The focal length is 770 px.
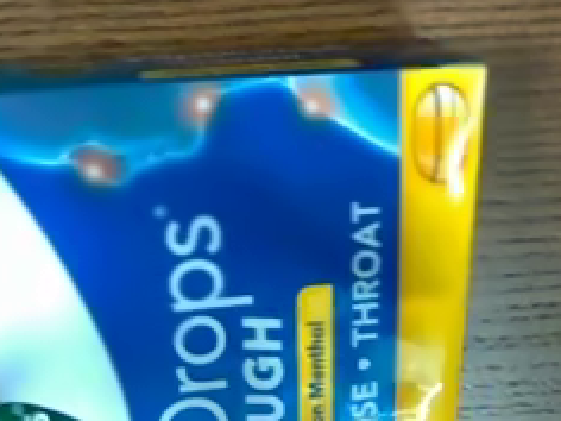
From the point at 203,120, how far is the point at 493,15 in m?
0.063

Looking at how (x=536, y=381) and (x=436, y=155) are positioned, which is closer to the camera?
(x=436, y=155)

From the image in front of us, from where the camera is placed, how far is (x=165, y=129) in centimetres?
10.4

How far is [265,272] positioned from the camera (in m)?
0.113

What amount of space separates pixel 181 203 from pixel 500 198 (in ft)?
0.231

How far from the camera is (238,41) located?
13.2 centimetres

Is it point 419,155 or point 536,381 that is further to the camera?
point 536,381

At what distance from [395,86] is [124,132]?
3.8cm

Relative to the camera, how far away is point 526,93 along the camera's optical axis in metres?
0.145

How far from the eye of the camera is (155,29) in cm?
12.8

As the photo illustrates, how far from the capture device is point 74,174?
104mm

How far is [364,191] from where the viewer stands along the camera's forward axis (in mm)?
112

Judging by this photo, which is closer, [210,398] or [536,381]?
[210,398]

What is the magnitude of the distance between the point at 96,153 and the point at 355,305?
4.5cm

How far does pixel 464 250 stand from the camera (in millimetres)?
118

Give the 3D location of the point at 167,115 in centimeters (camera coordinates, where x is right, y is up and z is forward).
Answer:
(-1.6, 1.3, 10.4)

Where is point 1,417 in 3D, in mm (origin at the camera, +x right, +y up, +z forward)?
(-42, -31, 113)

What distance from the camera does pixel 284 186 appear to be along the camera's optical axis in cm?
11.0

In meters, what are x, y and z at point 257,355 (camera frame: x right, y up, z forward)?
(-0.004, -0.022, 0.117)

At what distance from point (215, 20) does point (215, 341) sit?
0.176 feet
